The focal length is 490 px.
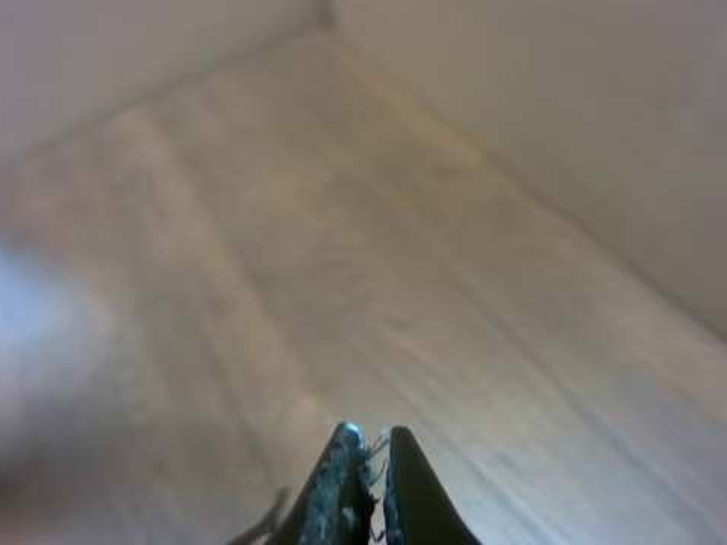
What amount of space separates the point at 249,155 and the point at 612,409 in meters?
0.604

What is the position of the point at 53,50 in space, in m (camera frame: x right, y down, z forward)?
(-0.484, -0.348, 0.783)

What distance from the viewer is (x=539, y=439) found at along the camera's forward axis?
459 mm

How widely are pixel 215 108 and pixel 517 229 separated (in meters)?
0.558

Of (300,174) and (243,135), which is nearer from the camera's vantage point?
(300,174)

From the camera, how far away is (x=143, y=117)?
869 millimetres

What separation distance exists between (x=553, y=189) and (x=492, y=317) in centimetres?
19.2

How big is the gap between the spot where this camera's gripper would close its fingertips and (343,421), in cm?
42.1

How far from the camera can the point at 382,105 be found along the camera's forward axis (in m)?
0.792

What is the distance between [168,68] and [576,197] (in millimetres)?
735

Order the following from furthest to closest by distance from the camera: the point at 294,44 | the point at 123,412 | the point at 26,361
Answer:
the point at 294,44, the point at 26,361, the point at 123,412

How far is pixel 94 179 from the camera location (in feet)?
2.589

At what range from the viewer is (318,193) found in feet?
2.278

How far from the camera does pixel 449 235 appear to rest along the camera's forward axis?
2.022 ft

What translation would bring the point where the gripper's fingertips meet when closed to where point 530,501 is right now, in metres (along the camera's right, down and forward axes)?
(0.145, 0.170, 0.334)

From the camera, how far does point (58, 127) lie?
33.84 inches

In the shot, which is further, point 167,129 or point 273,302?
point 167,129

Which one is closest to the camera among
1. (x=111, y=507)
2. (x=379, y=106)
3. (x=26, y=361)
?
(x=111, y=507)

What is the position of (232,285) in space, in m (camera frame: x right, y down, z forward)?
(-0.163, 0.016, 0.622)

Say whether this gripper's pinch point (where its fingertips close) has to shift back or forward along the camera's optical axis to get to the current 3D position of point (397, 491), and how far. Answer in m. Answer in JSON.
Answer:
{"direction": "back", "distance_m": 0.027}

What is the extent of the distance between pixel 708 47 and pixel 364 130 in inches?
18.89

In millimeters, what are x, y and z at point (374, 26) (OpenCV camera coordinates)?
(19, -402, 796)

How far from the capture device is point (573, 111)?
0.514 m

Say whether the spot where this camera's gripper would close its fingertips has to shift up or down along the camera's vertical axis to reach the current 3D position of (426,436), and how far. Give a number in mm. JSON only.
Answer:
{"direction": "down", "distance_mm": 126}

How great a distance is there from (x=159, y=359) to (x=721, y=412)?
58.8cm

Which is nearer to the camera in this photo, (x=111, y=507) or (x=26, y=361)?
(x=111, y=507)

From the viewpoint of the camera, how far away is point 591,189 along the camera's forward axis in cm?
55.0
